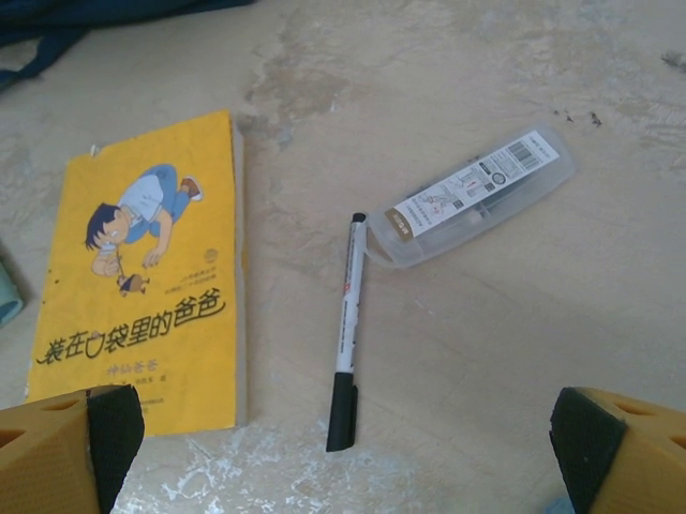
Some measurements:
Q1. What sideways direction in this view does the book at pixel (145, 280) need to be moved for it to be in line with the gripper?
A1. Right.

Q2. The location of the black-capped pen at pixel (346, 332): how do I move the book at pixel (145, 280) there, using the camera's left/right, up/down and forward/back? A rough figure will do.
A2. Right by 13 cm, down by 3 cm, back by 2 cm.

